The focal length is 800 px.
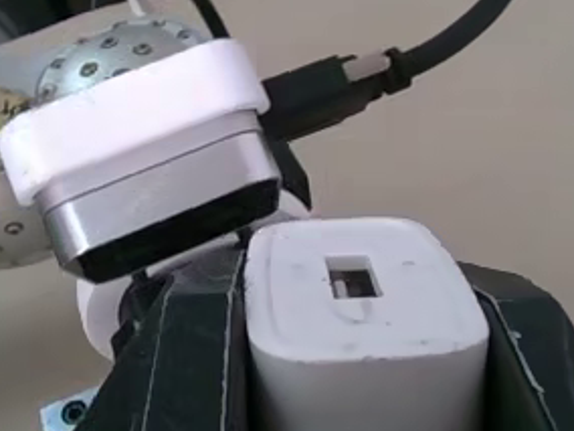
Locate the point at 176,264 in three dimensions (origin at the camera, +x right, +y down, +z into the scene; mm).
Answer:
(-23, 10, 166)

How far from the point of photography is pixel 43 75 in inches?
8.04

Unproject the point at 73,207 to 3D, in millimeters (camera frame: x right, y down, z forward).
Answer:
(-37, -1, 139)

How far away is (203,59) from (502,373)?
8.7 cm

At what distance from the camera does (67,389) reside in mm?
284

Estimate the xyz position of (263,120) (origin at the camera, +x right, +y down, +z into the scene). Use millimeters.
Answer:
(-5, -19, 161)

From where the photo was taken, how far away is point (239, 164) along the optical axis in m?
0.143

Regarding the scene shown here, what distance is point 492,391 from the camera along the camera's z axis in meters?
0.072

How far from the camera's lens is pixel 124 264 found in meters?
0.153

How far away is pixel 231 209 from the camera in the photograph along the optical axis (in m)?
0.153

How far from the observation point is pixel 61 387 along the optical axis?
11.25 inches

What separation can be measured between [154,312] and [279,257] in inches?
0.59

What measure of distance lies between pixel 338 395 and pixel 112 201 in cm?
8.2

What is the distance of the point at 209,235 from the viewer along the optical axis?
0.527 ft

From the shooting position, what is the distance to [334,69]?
16.4cm
